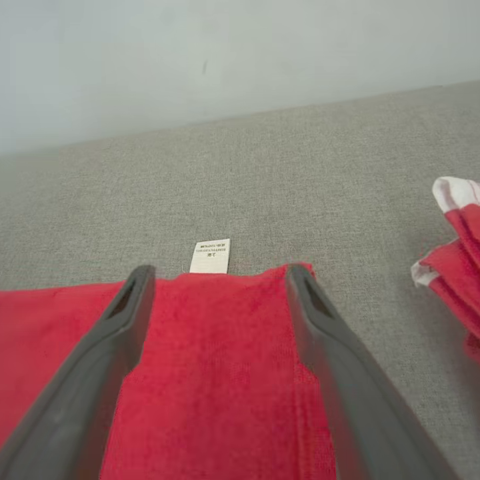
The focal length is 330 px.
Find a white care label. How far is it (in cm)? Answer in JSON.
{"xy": [210, 262], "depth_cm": 22.3}
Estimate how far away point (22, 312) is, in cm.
22.0
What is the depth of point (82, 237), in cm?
26.4
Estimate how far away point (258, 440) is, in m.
0.160
